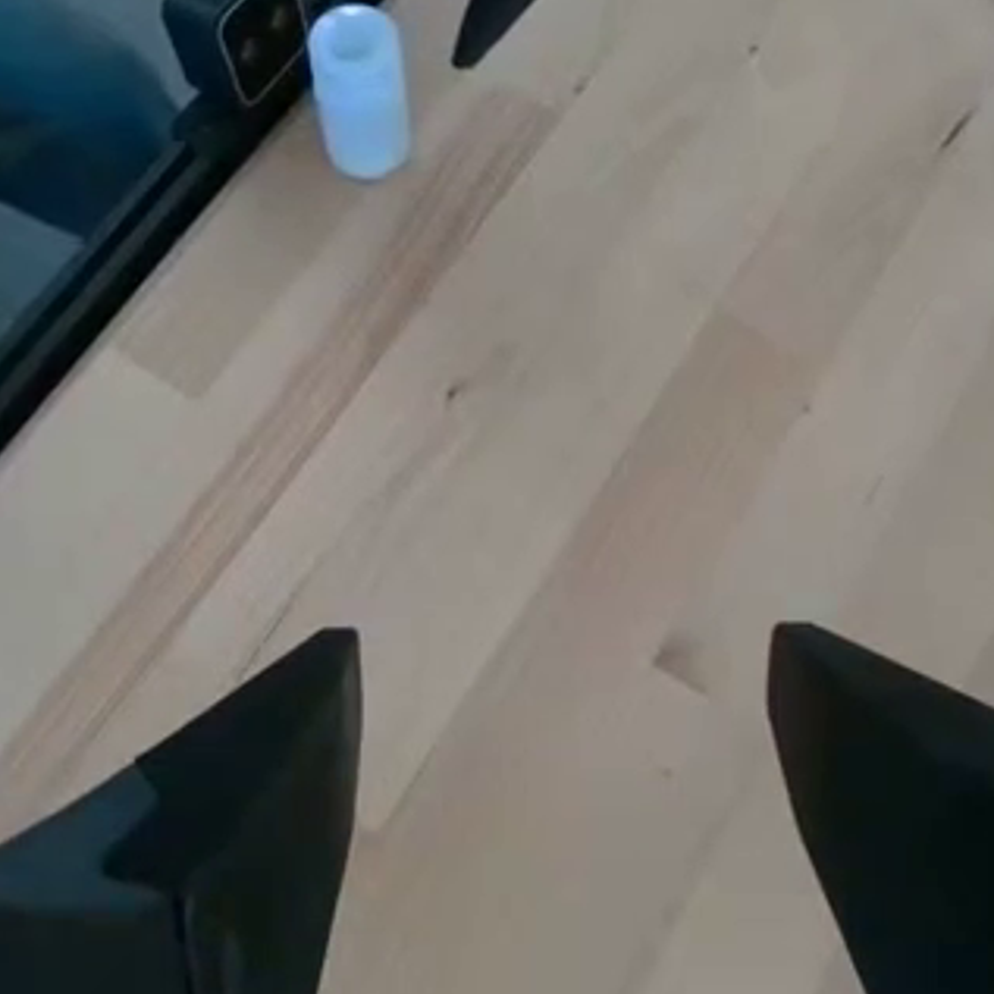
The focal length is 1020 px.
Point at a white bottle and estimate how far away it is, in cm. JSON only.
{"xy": [355, 39], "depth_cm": 36.2}
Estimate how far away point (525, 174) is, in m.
0.409
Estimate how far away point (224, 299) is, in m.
0.393
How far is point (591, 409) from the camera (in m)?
0.377
